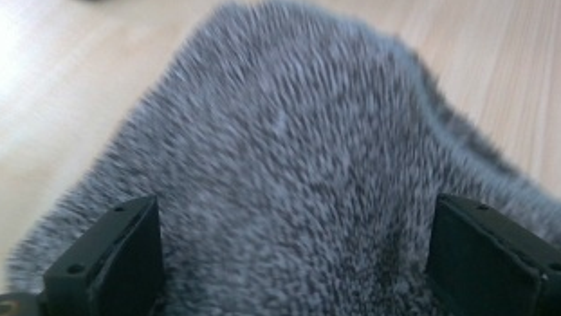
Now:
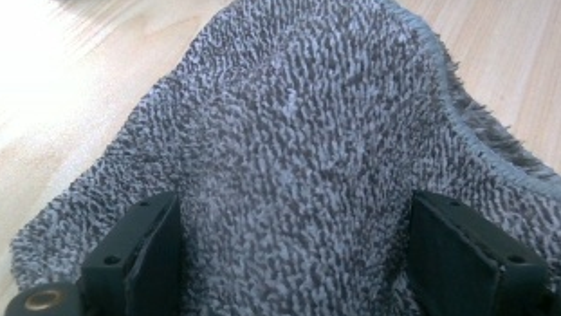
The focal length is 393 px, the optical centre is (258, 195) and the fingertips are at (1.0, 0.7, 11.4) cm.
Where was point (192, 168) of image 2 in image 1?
[177, 181]
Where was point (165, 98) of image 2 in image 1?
[153, 114]
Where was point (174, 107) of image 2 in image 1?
[162, 123]
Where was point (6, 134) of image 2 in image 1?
out of view
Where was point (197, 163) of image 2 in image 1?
[184, 177]
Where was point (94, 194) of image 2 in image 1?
[78, 208]
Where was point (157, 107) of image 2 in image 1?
[145, 122]
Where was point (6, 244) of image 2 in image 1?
[0, 259]
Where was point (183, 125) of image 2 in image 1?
[171, 141]
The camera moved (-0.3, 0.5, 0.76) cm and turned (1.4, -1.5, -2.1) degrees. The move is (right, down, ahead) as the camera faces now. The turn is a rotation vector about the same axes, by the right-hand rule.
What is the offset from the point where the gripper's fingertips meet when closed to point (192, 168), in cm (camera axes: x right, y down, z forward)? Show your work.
In image 1: (177, 181)
Lens distortion: small
Corrected for the turn = (177, 181) rotated by (-1.4, 1.5, 2.1) degrees = (188, 188)
Parallax in y = 188 − 168 = 20 px
Pixels from centre = 188 − 195 = -7 px
Depth = (focal length × move down − pixels from centre × move ahead) ÷ parallax = (393 × 0.5 − (-7) × 0.76) ÷ 20 = (196.5 − (-5.32)) ÷ 20 = 201.82 ÷ 20 = 10.1 cm
Right of the camera = (x − centre x) × depth ÷ focal length = (192 − 258) × 10.1 ÷ 393 = -1.7 cm
Down from the camera = (y − centre y) × depth ÷ focal length = (168 − 195) × 10.1 ÷ 393 = -0.7 cm
Offset = (right, down, depth) − fingertips = (-1.7, -0.7, 10.1) − (1.0, 0.7, 11.4) = (-2.7, -1.4, -1.3) cm
Between the fingers? maybe
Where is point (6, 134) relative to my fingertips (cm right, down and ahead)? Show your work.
In image 1: out of view, so can't triangulate
Depth by eye ≈ 13.8 cm
Right of the camera = (x − centre x) × depth ÷ focal length = (6 − 258) × 13.8 ÷ 393 = -8.8 cm
Down from the camera = (y − centre y) × depth ÷ focal length = (134 − 195) × 13.8 ÷ 393 = -2.1 cm
Offset = (right, down, depth) − fingertips = (-8.8, -2.1, 13.8) − (1.0, 0.7, 11.4) = (-9.8, -2.8, 2.4) cm
Between the fingers? no
